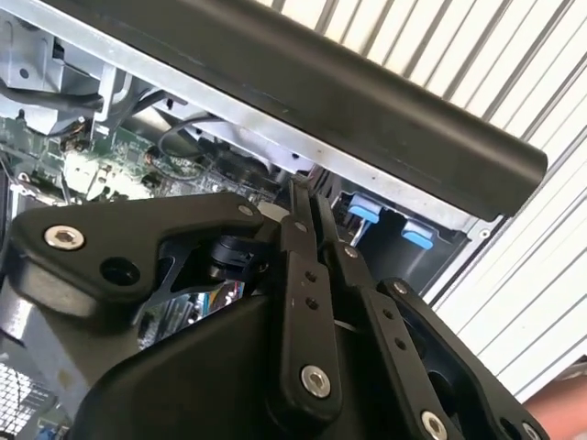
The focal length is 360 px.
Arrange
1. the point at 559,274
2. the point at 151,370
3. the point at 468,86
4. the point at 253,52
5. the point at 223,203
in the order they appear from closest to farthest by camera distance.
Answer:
1. the point at 151,370
2. the point at 223,203
3. the point at 253,52
4. the point at 468,86
5. the point at 559,274

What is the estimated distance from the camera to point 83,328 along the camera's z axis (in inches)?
2.59

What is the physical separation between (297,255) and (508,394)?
6.3cm

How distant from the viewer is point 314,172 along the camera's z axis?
0.249 m

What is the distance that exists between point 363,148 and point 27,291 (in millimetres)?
135

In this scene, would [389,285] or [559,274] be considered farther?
[559,274]

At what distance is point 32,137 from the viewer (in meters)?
0.352

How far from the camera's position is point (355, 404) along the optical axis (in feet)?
0.237

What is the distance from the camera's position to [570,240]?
1.125ft

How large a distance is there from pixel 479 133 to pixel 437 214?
1.59 inches

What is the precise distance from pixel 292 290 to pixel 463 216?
0.121 m

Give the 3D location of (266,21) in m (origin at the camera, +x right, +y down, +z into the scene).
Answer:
(-0.011, -0.083, 0.153)

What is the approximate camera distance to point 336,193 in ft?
0.653

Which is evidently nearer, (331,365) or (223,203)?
(331,365)

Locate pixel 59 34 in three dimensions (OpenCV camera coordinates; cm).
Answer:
(-10.4, -8.2, 16.0)

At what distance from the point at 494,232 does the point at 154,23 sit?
182mm

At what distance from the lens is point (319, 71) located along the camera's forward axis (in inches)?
6.05

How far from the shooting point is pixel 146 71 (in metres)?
0.163

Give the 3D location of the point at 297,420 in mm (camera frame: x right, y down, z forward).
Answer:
(1, 34, 60)

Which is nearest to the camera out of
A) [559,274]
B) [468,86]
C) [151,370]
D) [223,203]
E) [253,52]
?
[151,370]

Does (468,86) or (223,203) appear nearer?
(223,203)

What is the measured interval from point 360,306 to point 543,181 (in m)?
0.311

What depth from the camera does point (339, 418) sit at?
0.068 metres
